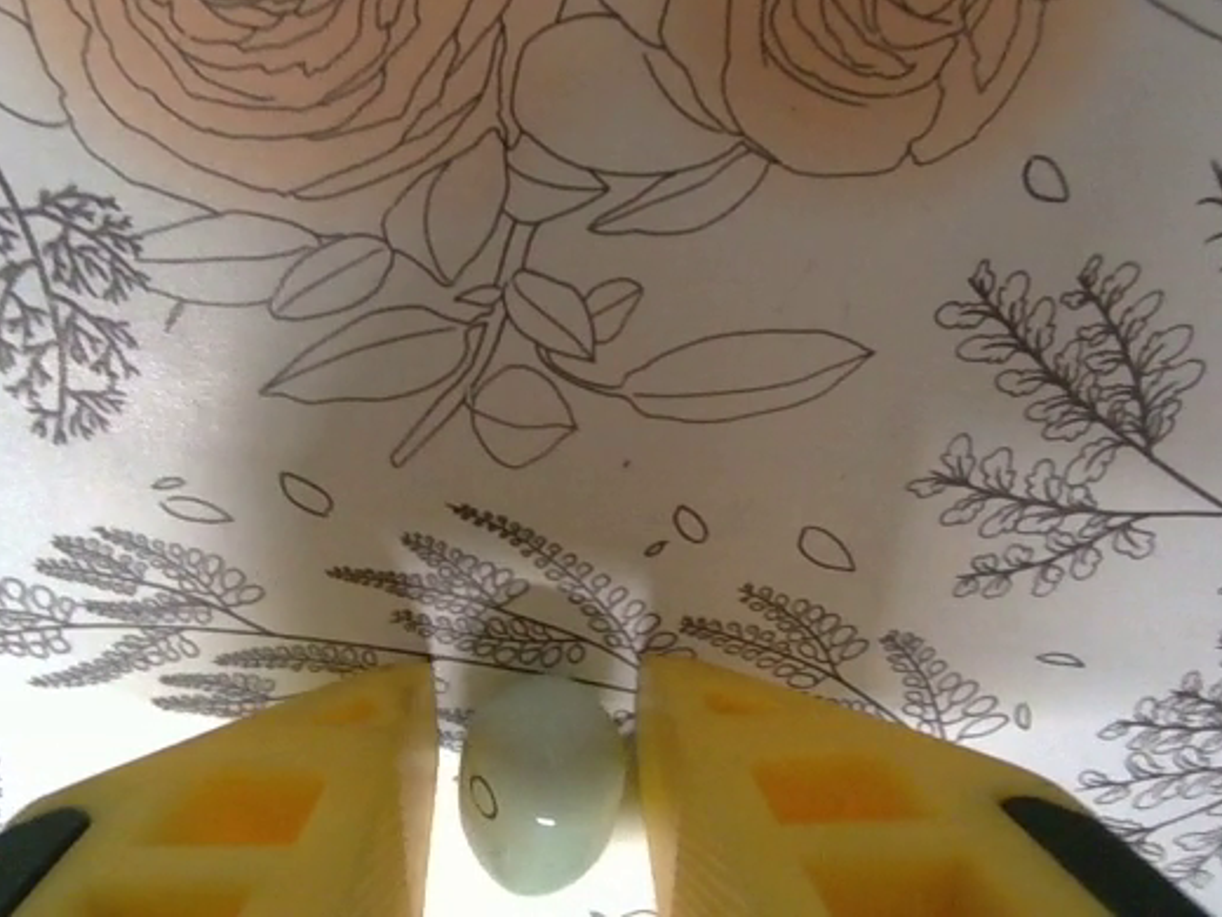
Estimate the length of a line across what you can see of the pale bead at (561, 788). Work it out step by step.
Real size ≈ 1.6 cm
Endpoints: (462, 772), (622, 799)
Apparent size = sqrt((622 - 462)^2 + (799 - 772)^2) = 162 px
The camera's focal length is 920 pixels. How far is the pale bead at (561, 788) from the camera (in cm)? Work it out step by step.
Distance = focal length * real size / apparent size = 920 * 1.6 / 162 = 9.1 cm
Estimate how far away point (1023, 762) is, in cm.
9.8
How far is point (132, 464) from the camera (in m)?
0.080
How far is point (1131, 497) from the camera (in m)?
0.083
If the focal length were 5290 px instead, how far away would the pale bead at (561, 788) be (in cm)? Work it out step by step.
Distance = focal length * real size / apparent size = 5290 * 1.6 / 162 = 52.2 cm
